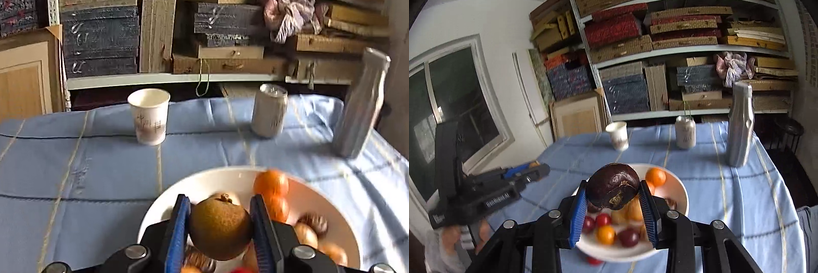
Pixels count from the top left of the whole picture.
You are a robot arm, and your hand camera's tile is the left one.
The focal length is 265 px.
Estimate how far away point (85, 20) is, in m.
1.057
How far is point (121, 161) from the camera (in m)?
0.422
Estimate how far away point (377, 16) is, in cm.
131.6
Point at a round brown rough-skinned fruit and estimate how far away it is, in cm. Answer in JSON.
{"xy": [221, 232], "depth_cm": 10.4}
